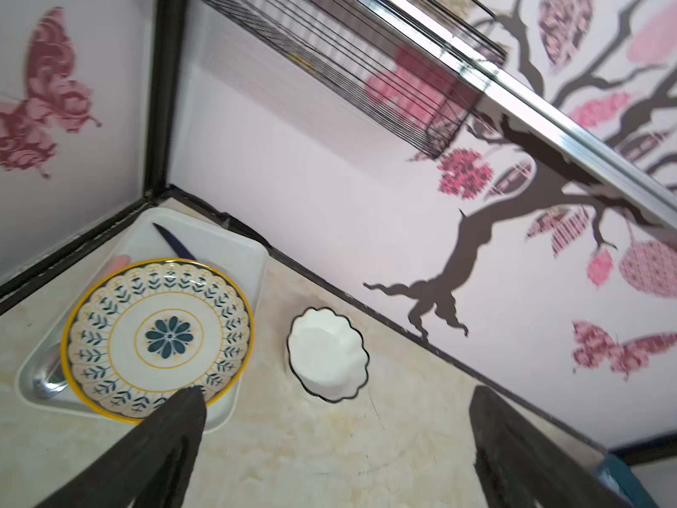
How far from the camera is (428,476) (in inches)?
17.05

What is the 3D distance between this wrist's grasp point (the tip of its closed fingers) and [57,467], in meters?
0.33

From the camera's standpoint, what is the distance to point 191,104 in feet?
1.57

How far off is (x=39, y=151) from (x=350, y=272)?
493mm

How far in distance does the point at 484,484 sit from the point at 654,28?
508 mm

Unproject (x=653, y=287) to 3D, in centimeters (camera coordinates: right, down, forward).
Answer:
(53.3, 5.2, 49.9)

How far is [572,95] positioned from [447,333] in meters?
0.44

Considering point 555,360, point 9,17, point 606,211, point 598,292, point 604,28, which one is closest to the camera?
point 9,17

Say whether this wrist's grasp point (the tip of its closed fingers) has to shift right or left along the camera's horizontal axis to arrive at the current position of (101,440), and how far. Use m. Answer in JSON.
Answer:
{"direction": "left", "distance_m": 0.235}

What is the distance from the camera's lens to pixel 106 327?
0.33 metres

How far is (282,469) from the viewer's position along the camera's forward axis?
1.131ft

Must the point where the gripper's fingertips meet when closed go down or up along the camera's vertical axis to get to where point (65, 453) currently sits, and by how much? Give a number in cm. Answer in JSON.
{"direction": "down", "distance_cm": 12.8}

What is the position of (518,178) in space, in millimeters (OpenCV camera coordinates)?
(279, -111, 449)

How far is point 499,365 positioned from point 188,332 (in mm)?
635

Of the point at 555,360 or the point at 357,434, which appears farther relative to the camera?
the point at 555,360

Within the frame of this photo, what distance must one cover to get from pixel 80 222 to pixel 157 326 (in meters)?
0.23

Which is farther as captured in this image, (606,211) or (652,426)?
(652,426)

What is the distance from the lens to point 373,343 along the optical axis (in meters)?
0.54

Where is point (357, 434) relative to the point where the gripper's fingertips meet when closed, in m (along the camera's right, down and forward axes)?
(0.029, 0.196, 0.322)

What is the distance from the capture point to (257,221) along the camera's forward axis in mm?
579

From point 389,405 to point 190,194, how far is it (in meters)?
0.53

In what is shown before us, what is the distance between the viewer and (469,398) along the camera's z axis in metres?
0.57

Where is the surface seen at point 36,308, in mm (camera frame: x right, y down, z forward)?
(-350, 59, 317)

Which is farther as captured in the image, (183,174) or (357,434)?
(183,174)

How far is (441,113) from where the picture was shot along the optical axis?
0.40m

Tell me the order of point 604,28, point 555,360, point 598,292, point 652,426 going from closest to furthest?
point 604,28 → point 598,292 → point 555,360 → point 652,426

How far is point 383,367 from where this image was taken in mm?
518
